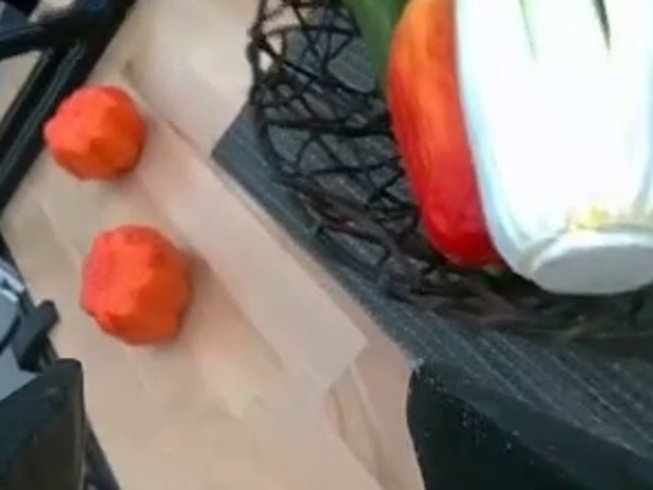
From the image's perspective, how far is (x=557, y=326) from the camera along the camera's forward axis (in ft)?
0.73

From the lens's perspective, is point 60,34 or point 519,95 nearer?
point 519,95

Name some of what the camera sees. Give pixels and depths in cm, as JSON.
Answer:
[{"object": "red pepper", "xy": [434, 108], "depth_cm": 26.9}]

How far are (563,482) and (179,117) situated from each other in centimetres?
50.5

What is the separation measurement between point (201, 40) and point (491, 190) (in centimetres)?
40.0

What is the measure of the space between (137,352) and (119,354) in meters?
0.02

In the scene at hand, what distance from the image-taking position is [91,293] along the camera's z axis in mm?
455

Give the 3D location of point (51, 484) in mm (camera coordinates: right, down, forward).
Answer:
(-33, 29, 80)

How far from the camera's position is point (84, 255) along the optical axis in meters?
0.56

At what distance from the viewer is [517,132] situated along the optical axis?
214 mm

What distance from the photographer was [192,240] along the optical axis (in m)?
0.49

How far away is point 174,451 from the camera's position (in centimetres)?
43.9

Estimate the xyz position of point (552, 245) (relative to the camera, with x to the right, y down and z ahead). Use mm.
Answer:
(57, 0, 200)

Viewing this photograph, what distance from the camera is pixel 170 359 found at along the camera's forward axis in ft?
1.53

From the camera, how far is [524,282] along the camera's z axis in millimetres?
278

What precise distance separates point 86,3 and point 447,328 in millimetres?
461

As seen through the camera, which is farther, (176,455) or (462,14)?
(176,455)
